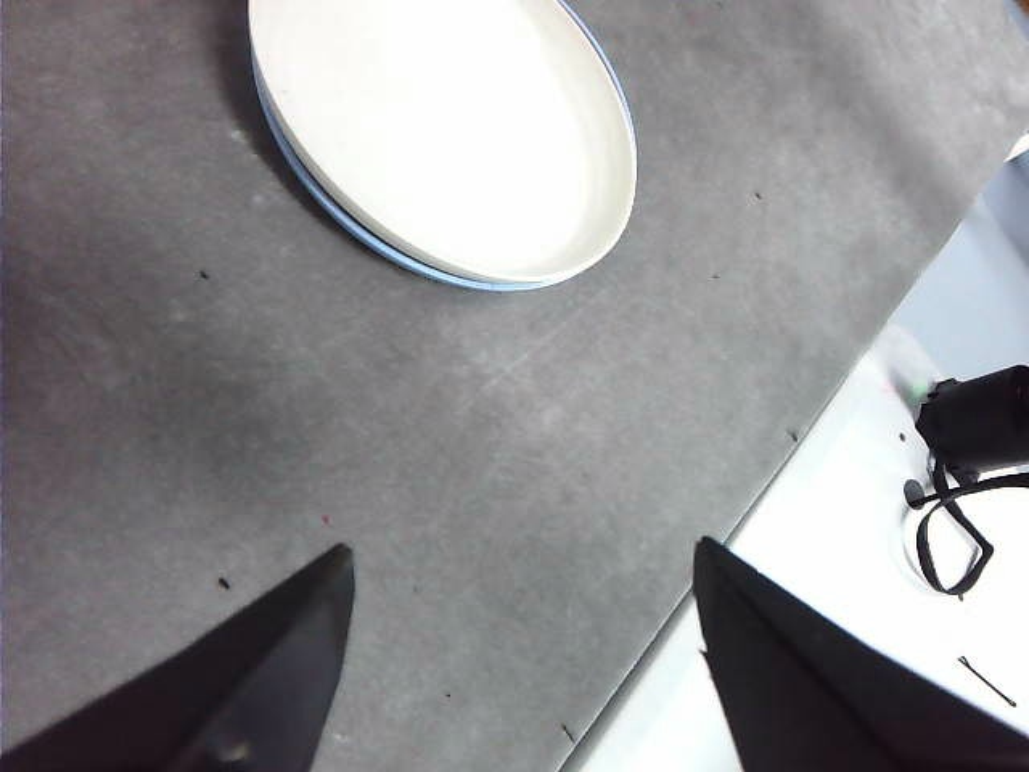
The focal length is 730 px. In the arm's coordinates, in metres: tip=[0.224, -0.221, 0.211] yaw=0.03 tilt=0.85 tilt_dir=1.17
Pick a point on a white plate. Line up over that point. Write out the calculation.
White plate: pixel (462, 124)
Going straight down, the gripper lands at: (320, 634)
Offset right in the picture ≈ 0.044 m
Offset up in the picture ≈ 0.250 m
Picture right, in the arm's axes = (cos(yaw), sin(yaw)) = (cos(0.03), sin(0.03)) = (1.000, 0.030)
Picture up, in the arm's axes = (-sin(yaw), cos(yaw)) = (-0.030, 1.000)
Move = offset right * picture right + offset up * picture up = 0.044 * (1.000, 0.030) + 0.250 * (-0.030, 1.000) = (0.036, 0.251) m
Goal = tip + move = (0.224, -0.221) + (0.036, 0.251) = (0.260, 0.030) m
Length of the move = sqrt(0.036^2 + 0.251^2) = 0.254 m
Lined up to begin with (within 0.02 m)? 0.254 >= 0.02, so no
